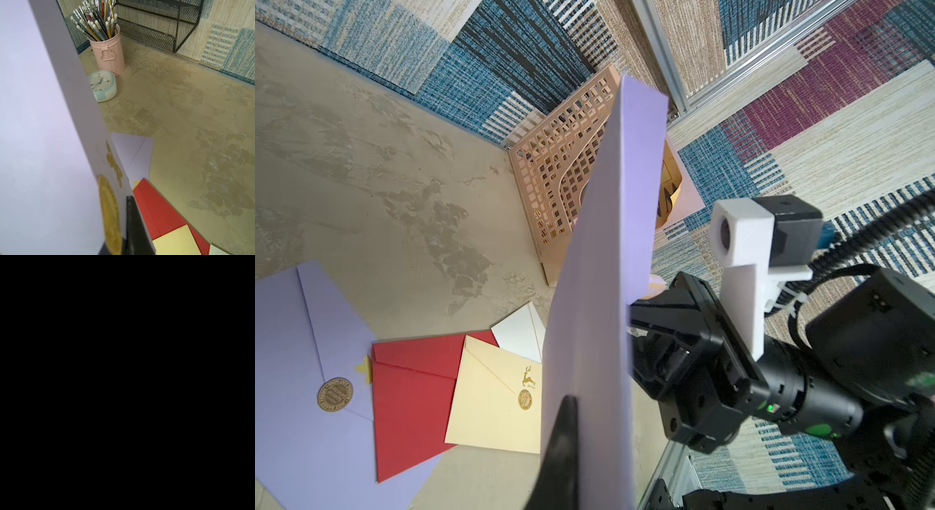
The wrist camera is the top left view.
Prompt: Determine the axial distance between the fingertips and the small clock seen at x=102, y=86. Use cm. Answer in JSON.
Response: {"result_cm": 36}

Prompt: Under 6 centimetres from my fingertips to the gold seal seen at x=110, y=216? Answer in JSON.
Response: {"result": true}

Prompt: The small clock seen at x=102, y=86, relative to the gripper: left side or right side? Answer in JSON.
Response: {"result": "left"}

